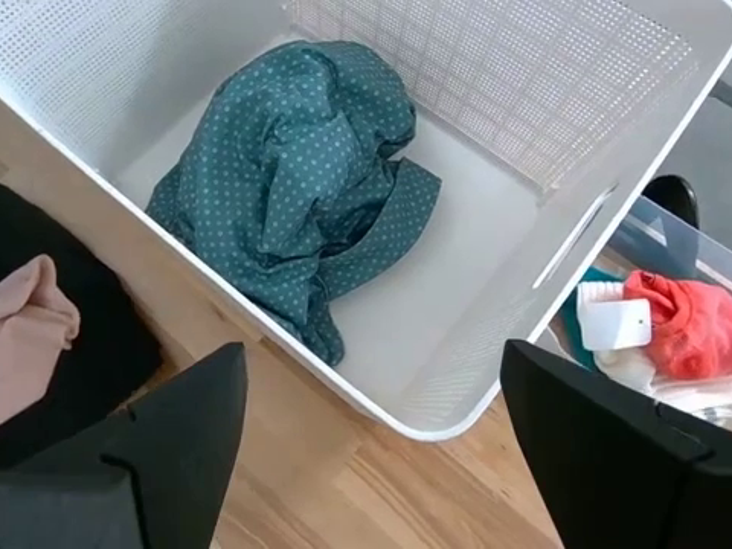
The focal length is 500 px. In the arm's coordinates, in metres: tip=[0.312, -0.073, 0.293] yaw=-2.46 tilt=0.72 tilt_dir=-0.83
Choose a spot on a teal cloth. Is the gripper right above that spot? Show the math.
Teal cloth: at (603, 275)
Going straight down, the gripper lands at: (374, 401)
Offset right in the image ≈ 0.201 m
Offset up in the image ≈ 0.125 m
Image right, in the arm's axes = (cos(yaw), sin(yaw)) = (cos(-2.46), sin(-2.46)) = (-0.777, -0.630)
Image up, in the arm's axes = (-sin(yaw), cos(yaw)) = (0.630, -0.777)
Move = offset right × image right + offset up × image up = 0.201 × (-0.777, -0.630) + 0.125 × (0.630, -0.777) = (-0.077, -0.224) m
Goal = tip + move = (0.312, -0.073) + (-0.077, -0.224) = (0.235, -0.297) m
Distance to move = √((-0.077)² + (-0.224)²) = 0.237 m
Lined up (within 0.02 m)? 0.237 ≥ 0.02, so no
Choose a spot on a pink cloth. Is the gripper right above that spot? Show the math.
Pink cloth: at (23, 319)
Going straight down, the gripper lands at: (374, 401)
Offset right in the image ≈ -0.247 m
Offset up in the image ≈ 0.070 m
Image right, in the arm's axes = (cos(yaw), sin(yaw)) = (cos(-2.46), sin(-2.46)) = (-0.777, -0.630)
Image up, in the arm's axes = (-sin(yaw), cos(yaw)) = (0.630, -0.777)
Move = offset right × image right + offset up × image up = -0.247 × (-0.777, -0.630) + 0.070 × (0.630, -0.777) = (0.236, 0.101) m
Goal = tip + move = (0.312, -0.073) + (0.236, 0.101) = (0.548, 0.028) m
Distance to move = √(0.236² + 0.101²) = 0.257 m
Lined up (within 0.02 m)? 0.257 ≥ 0.02, so no
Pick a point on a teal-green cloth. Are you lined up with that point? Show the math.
Teal-green cloth: at (287, 199)
Going straight down, the gripper lands at: (374, 401)
Offset right in the image ≈ -0.054 m
Offset up in the image ≈ 0.143 m
Image right, in the arm's axes = (cos(yaw), sin(yaw)) = (cos(-2.46), sin(-2.46)) = (-0.777, -0.630)
Image up, in the arm's axes = (-sin(yaw), cos(yaw)) = (0.630, -0.777)
Move = offset right × image right + offset up × image up = -0.054 × (-0.777, -0.630) + 0.143 × (0.630, -0.777) = (0.132, -0.077) m
Goal = tip + move = (0.312, -0.073) + (0.132, -0.077) = (0.444, -0.150) m
Distance to move = √(0.132² + (-0.077)²) = 0.153 m
Lined up (within 0.02 m)? 0.153 ≥ 0.02, so no
